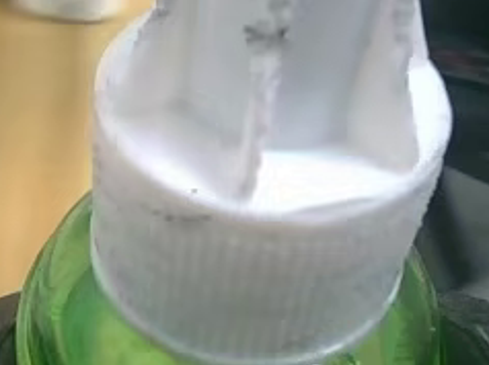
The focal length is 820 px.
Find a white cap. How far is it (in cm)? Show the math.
Location: (276, 115)
Edge pixels: (101, 67), (430, 67)
Size in the image = 430 - 101 = 329 px
Actual size ≈ 2.4 cm
Depth = focal length * actual size / size in the image = 820 * 2.4 / 329 = 6.0 cm
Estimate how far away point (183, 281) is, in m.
0.06
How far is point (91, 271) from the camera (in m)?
0.07
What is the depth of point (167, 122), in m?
0.06
